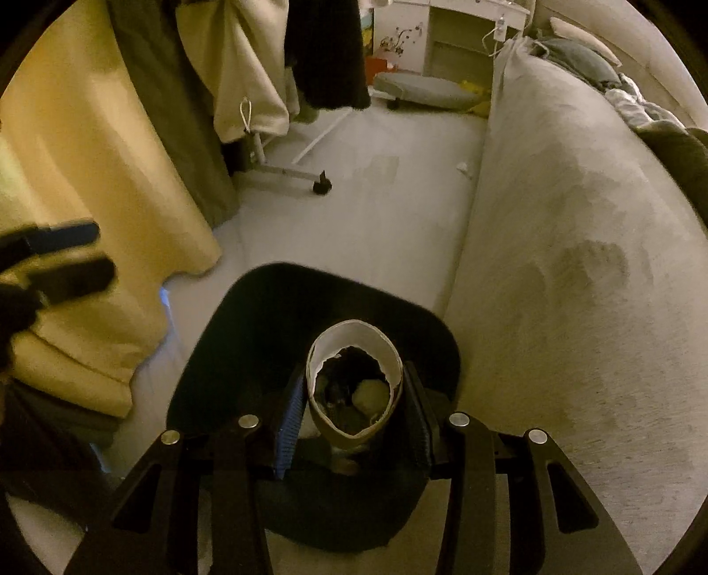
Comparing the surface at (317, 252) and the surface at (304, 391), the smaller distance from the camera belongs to the surface at (304, 391).
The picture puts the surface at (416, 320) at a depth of 0.227 m.
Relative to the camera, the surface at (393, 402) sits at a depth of 0.103 m.
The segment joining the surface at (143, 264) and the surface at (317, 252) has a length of 0.396 m.
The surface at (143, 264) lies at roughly 0.441 m from the camera.
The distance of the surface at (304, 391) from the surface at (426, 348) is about 0.148 m.
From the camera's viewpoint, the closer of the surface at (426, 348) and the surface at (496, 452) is the surface at (496, 452).
